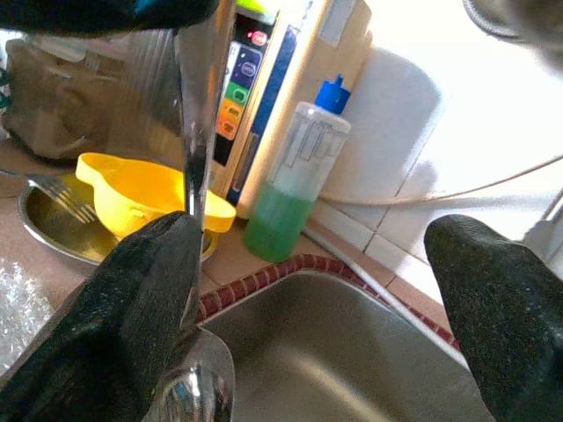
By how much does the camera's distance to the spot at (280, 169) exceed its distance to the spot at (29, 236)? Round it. 8 cm.
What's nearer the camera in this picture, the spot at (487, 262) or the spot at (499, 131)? The spot at (487, 262).
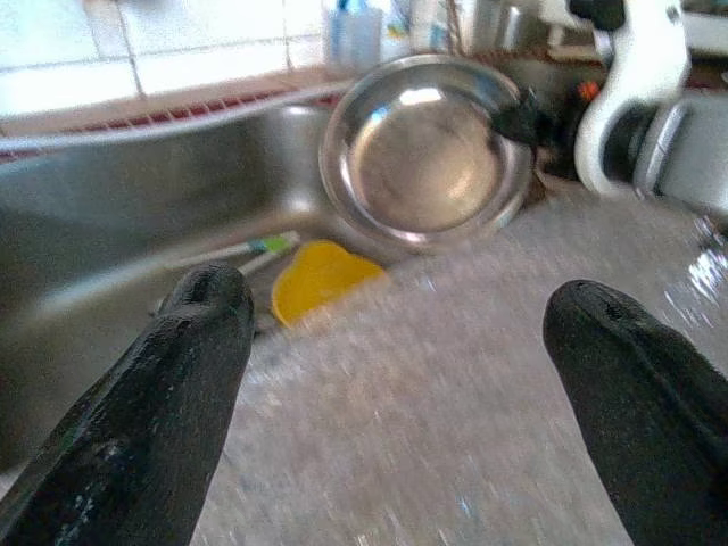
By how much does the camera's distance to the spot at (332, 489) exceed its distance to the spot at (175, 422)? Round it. 8 cm.
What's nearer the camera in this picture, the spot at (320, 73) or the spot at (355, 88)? The spot at (355, 88).
